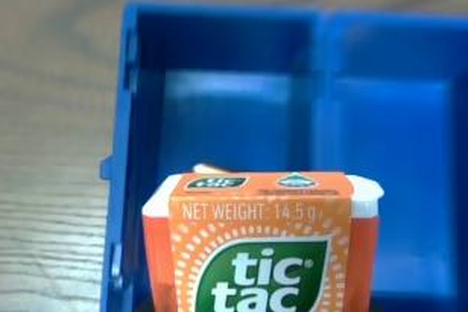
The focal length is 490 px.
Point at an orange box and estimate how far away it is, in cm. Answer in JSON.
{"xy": [260, 238], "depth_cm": 6.9}
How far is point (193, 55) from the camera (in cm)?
28.2
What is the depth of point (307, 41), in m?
0.251
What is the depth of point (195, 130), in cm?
30.3
